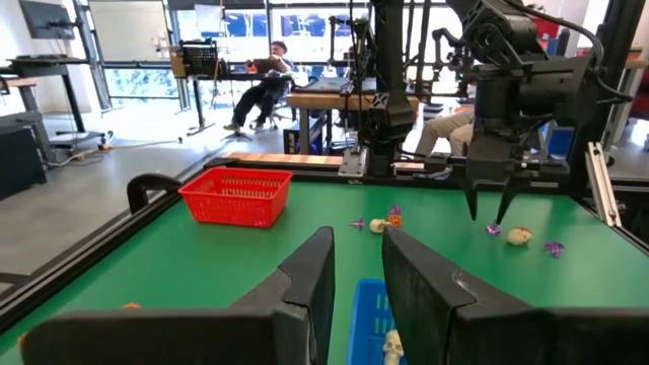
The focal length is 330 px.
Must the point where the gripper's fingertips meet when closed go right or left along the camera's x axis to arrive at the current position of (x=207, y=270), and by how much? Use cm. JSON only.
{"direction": "left", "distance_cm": 16.0}

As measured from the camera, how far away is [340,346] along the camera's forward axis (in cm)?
30.5

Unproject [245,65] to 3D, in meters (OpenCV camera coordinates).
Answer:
(-0.875, -1.286, 3.504)

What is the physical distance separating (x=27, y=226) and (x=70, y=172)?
3.228 feet

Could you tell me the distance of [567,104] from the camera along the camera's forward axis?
373 mm

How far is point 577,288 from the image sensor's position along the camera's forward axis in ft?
1.25

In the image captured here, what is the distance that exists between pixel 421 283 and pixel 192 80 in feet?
13.56

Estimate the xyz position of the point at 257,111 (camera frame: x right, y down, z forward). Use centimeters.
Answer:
(-80.4, -84.8, 374.0)

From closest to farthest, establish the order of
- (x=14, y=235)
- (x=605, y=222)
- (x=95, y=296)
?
(x=95, y=296), (x=605, y=222), (x=14, y=235)

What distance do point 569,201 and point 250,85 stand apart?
353.5cm

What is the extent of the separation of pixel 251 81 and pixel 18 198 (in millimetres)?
2222

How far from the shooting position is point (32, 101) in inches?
105.26

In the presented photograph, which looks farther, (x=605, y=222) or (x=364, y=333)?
(x=605, y=222)

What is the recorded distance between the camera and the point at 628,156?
3.26 meters

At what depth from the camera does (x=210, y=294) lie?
0.37 metres

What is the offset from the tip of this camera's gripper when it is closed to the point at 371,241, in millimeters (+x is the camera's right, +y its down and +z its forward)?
(54, 63, 366)

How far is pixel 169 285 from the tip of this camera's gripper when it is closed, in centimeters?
34.8

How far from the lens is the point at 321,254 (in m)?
0.08

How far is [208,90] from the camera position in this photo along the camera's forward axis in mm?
3809

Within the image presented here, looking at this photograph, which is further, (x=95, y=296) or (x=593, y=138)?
(x=593, y=138)

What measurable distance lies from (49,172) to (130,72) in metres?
1.53

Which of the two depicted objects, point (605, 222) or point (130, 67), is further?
point (130, 67)

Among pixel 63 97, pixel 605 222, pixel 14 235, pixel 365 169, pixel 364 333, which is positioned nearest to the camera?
pixel 364 333

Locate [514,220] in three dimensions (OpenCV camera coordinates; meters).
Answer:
(0.304, 0.057, 0.530)

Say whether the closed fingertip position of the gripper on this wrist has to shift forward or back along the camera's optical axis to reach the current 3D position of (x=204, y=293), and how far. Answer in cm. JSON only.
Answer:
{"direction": "forward", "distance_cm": 26.0}

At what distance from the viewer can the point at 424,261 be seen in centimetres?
7.8

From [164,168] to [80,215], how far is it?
0.88 meters
